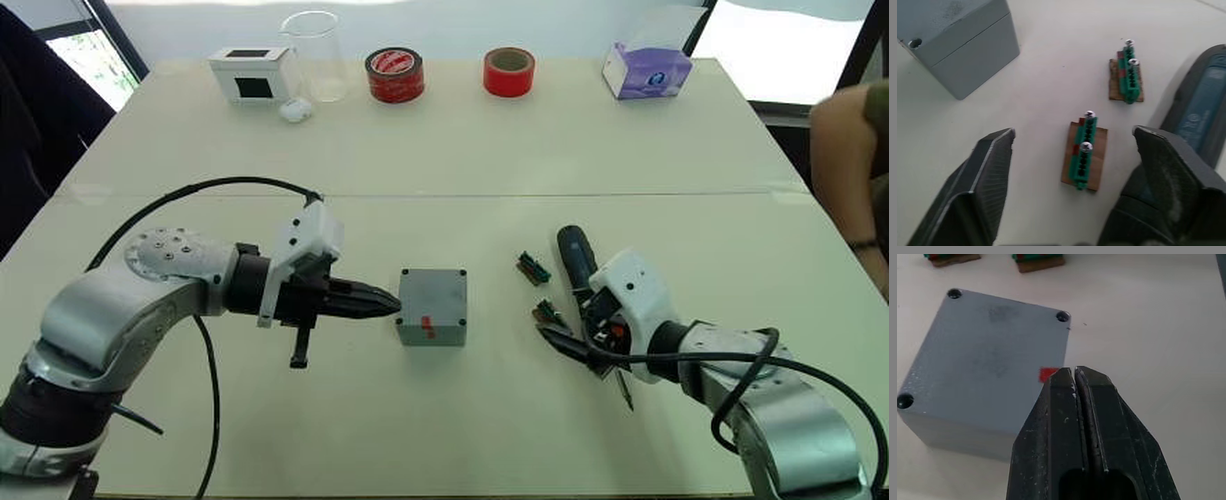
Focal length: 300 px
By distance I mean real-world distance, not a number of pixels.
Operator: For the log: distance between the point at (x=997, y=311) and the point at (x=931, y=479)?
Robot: 9.2 cm
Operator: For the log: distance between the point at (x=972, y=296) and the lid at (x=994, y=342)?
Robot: 3.2 cm
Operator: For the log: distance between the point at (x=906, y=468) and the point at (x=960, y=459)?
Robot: 2.7 cm
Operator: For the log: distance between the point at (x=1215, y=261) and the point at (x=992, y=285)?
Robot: 21.3 cm
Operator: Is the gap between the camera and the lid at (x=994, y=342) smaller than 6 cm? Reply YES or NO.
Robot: NO
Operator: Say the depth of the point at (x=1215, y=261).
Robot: 28.6 cm
